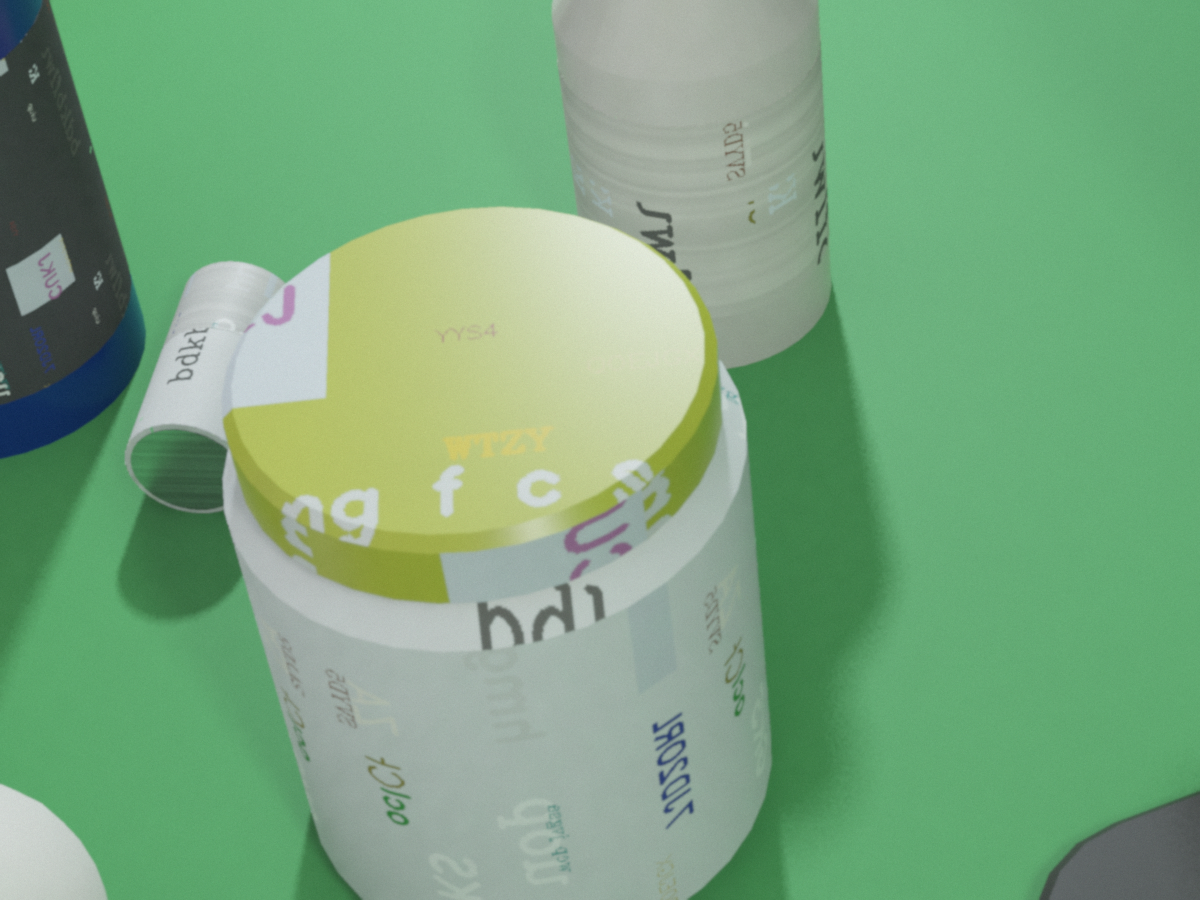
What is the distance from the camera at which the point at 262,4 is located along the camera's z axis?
66.2 cm

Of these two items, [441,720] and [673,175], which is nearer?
[441,720]

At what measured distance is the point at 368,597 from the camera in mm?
389

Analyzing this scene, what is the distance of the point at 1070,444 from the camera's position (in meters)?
0.523

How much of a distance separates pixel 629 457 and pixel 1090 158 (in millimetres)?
239

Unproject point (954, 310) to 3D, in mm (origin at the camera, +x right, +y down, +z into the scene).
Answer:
(76, -30, 555)

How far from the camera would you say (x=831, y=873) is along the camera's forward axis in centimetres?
45.5

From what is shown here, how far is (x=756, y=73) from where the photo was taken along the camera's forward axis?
0.498 m

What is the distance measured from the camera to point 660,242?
52.5 cm

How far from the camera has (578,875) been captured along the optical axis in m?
0.428

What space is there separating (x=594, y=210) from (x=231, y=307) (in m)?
0.079

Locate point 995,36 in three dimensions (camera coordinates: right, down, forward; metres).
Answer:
(0.095, -0.100, 0.622)

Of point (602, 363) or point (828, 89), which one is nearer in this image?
point (602, 363)

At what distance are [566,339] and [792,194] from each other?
134 millimetres

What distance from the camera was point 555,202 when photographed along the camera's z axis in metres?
0.594

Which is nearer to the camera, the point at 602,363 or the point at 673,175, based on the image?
the point at 602,363

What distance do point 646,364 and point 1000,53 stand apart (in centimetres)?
25.1
